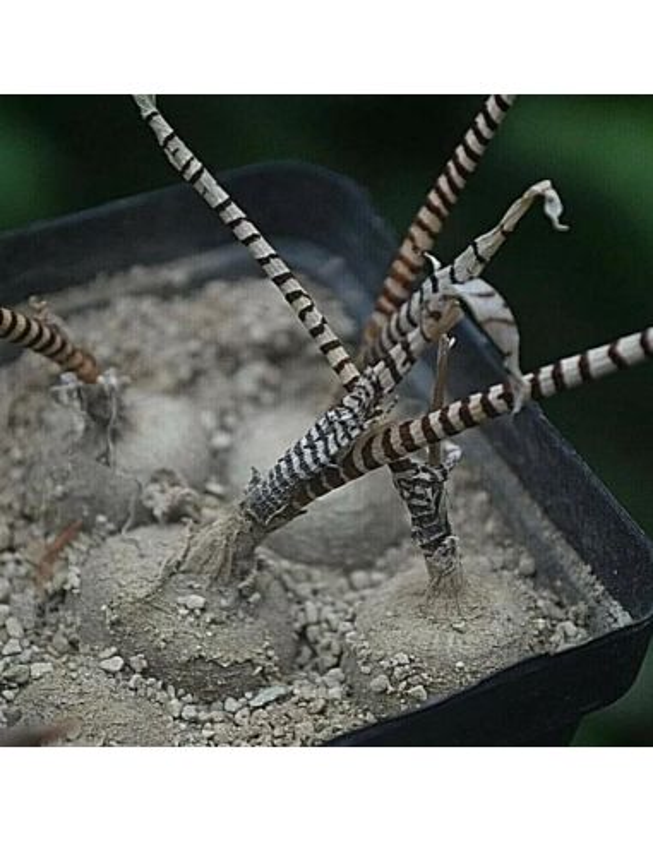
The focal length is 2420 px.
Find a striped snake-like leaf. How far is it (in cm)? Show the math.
Position in the image: (251, 242)
Opposite edges: (137, 95), (357, 379)
Size in pixels = sqrt((357 - 137)^2 + (379 - 95)^2) = 359 px
Physical size ≈ 5.5 cm
Distance = focal length * physical size / size in pixels = 2420 * 5.5 / 359 = 37.1 cm
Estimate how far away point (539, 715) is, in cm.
36.5
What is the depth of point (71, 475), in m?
0.412
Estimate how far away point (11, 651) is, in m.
0.383
